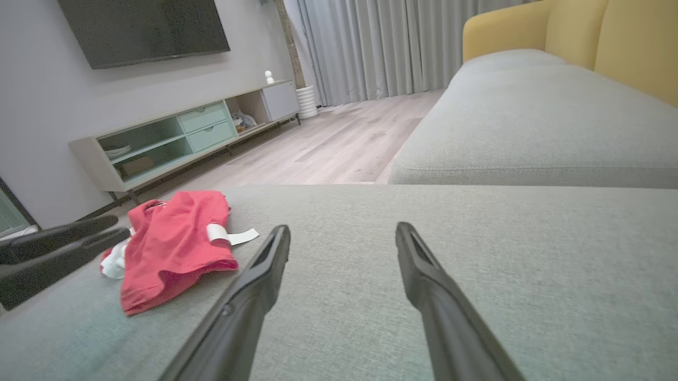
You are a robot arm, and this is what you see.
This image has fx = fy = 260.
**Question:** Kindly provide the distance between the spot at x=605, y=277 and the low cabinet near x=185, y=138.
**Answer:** roughly 91.3 inches

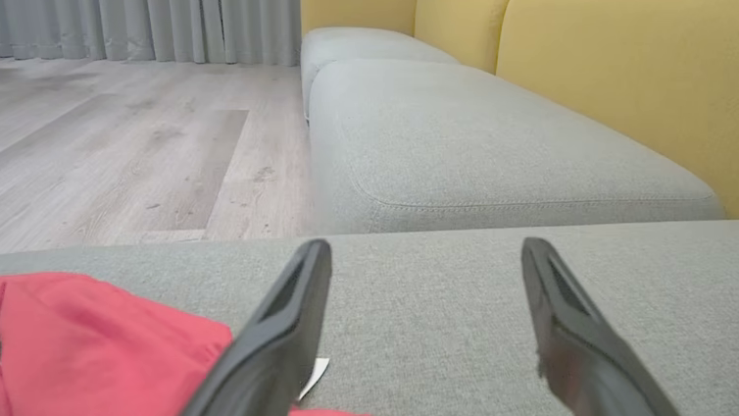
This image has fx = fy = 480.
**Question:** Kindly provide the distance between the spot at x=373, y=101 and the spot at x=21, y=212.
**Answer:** roughly 38.5 inches

